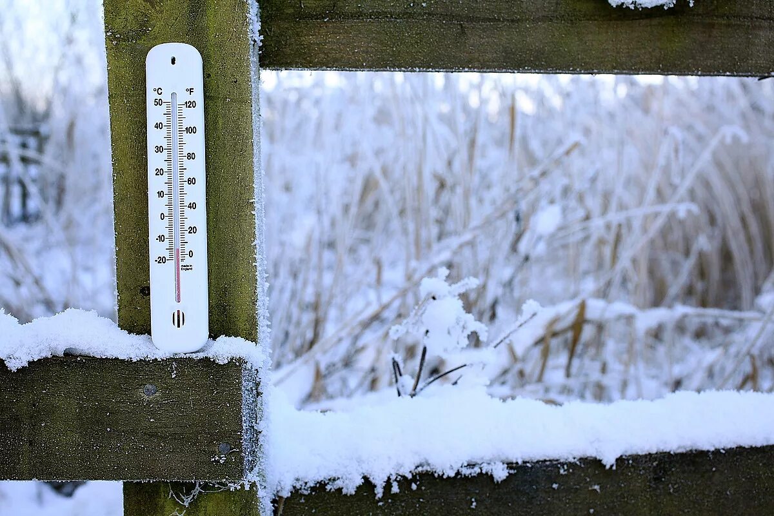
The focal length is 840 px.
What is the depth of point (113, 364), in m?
0.554
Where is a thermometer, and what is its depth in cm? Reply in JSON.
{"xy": [175, 198], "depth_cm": 55.5}
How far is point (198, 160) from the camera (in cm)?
55.6
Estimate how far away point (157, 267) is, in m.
0.557
